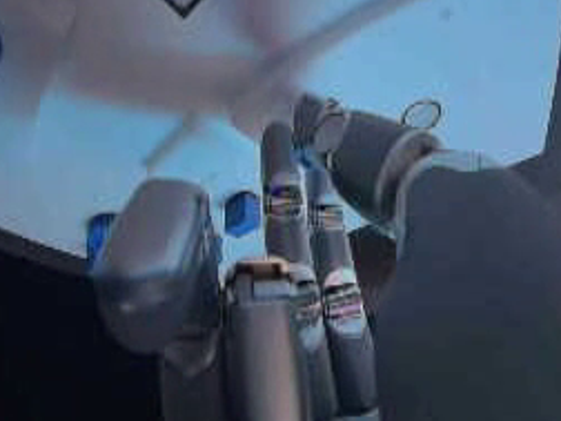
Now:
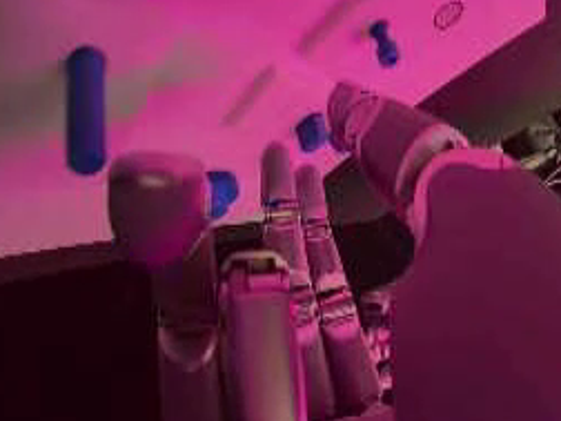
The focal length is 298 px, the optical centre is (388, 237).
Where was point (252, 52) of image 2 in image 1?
[167, 91]
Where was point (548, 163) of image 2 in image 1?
hidden
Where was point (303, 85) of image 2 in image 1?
[230, 149]
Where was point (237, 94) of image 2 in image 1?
[153, 136]
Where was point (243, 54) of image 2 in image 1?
[156, 90]
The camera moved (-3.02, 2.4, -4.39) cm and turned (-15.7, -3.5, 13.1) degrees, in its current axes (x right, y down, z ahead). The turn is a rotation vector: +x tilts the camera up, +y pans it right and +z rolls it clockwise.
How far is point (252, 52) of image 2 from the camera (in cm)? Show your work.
Match in image 1: (167, 91)
Lens distortion: too large to triangulate
Depth by eye ≈ 13.9 cm
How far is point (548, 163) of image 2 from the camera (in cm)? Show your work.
Match in image 1: hidden, so can't triangulate
Depth by eye ≈ 142.3 cm
